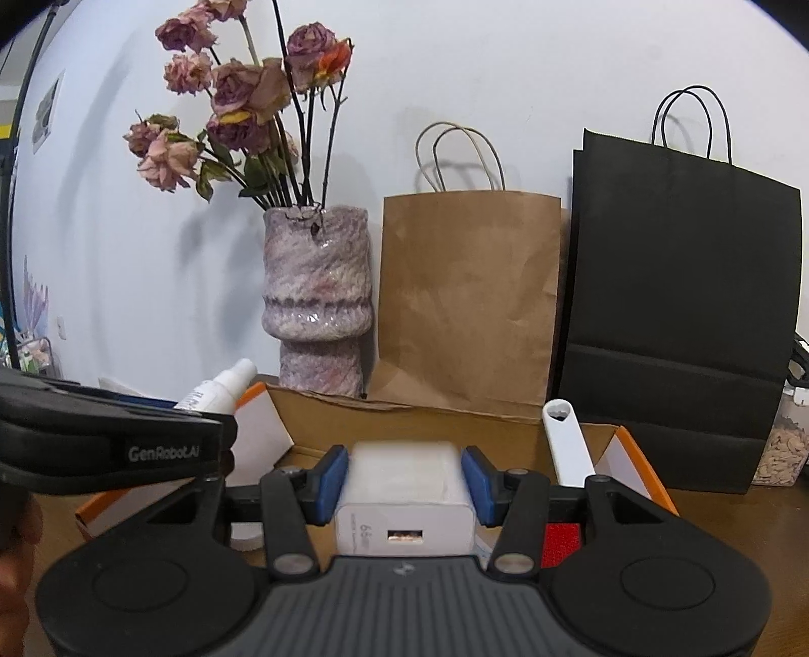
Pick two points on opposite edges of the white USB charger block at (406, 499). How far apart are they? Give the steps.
Real size ≈ 3.8 cm
Opposite edges: (339, 499), (471, 499)
Size in the image = 471 − 339 = 132 px
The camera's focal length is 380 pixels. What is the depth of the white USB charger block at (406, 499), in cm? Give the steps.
Distance from the camera = focal length × real size / size in the image = 380 × 3.8 / 132 = 10.9 cm
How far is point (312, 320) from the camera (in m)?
0.388
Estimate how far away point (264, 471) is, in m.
0.304
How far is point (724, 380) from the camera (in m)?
0.259
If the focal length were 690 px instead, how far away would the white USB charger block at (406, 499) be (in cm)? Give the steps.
Distance from the camera = focal length × real size / size in the image = 690 × 3.8 / 132 = 19.9 cm
